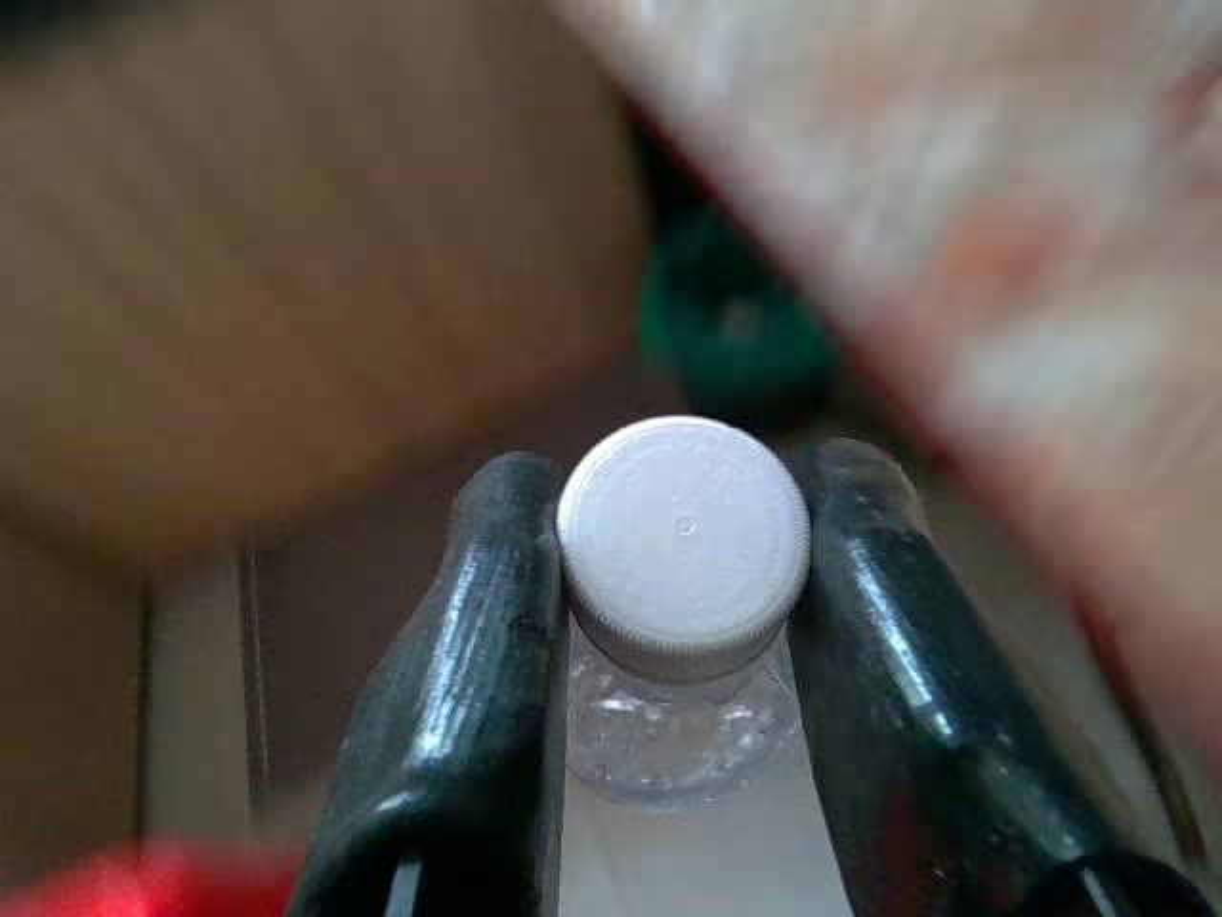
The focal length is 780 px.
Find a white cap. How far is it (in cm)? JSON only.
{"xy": [680, 516], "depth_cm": 8.4}
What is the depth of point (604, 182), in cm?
90.1
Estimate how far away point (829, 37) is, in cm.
34.0
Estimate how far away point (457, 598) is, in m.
0.068
